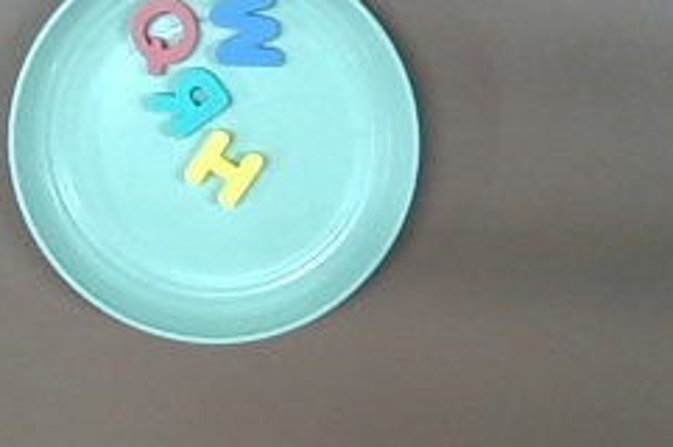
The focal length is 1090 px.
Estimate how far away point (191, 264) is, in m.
0.561
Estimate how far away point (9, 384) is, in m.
0.582
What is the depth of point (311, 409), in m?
0.583
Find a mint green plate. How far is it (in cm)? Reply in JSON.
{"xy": [152, 241], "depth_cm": 56.0}
